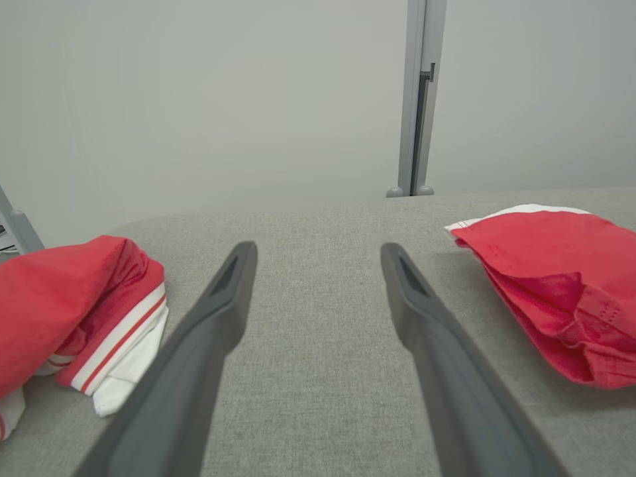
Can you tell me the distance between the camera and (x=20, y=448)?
0.653 ft

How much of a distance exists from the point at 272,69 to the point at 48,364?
58.0 centimetres

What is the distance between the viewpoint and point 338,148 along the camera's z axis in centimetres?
69.9

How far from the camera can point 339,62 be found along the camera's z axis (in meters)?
0.607

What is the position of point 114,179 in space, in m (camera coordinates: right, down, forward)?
(-0.475, -0.139, 0.758)

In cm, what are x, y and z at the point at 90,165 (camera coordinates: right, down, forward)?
(-52.2, -16.8, 73.9)

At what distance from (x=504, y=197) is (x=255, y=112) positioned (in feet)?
1.623

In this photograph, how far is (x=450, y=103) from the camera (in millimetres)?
637

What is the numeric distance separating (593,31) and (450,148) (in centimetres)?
32.6

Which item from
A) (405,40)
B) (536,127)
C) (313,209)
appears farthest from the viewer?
(536,127)

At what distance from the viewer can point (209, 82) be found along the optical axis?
0.634 meters

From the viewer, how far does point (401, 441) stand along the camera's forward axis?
18.2 cm

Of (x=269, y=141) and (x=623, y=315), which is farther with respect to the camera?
(x=269, y=141)

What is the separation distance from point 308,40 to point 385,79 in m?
0.163

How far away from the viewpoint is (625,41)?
555 millimetres

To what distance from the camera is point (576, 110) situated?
0.630 meters

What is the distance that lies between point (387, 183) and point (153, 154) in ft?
1.743

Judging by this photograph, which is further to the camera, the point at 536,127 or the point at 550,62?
the point at 536,127

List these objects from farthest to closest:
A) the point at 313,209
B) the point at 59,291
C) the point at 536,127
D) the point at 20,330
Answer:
the point at 536,127 → the point at 313,209 → the point at 59,291 → the point at 20,330

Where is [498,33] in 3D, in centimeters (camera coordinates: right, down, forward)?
(33.3, -37.9, 56.4)

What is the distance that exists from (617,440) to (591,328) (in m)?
0.067

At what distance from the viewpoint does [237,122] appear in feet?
2.219

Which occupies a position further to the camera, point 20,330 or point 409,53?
point 409,53
